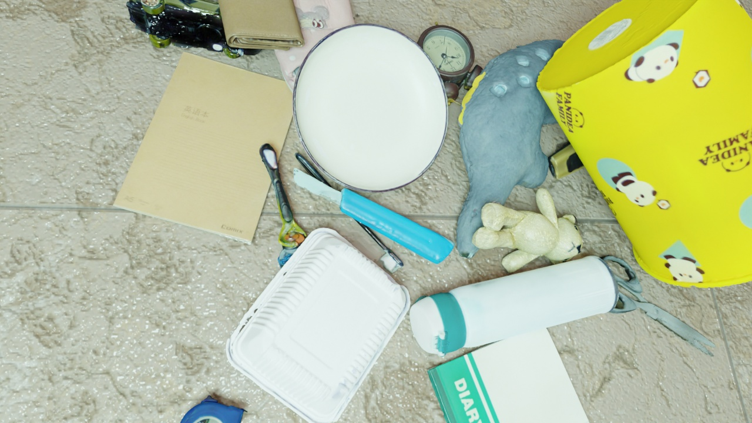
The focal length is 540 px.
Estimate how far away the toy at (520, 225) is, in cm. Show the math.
Edge pixels: (475, 245), (575, 217)
True size across the line of sight: about 11.7 cm
Size in the image = sqrt((575 - 475)^2 + (245 - 217)^2) = 104 px
Distance = focal length * true size / size in the image = 540 * 11.7 / 104 = 60.8 cm
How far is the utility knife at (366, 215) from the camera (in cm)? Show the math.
Edge pixels: (294, 172), (448, 255)
True size across the line of sight: about 19.7 cm
Size in the image = sqrt((448 - 294)^2 + (255 - 172)^2) = 175 px
Distance = focal length * true size / size in the image = 540 * 19.7 / 175 = 60.8 cm
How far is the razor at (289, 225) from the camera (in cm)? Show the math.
Edge pixels: (265, 143), (286, 262)
True size across the line of sight: about 13.3 cm
Size in the image = sqrt((286 - 265)^2 + (262 - 143)^2) = 121 px
Distance = focal length * true size / size in the image = 540 * 13.3 / 121 = 59.4 cm
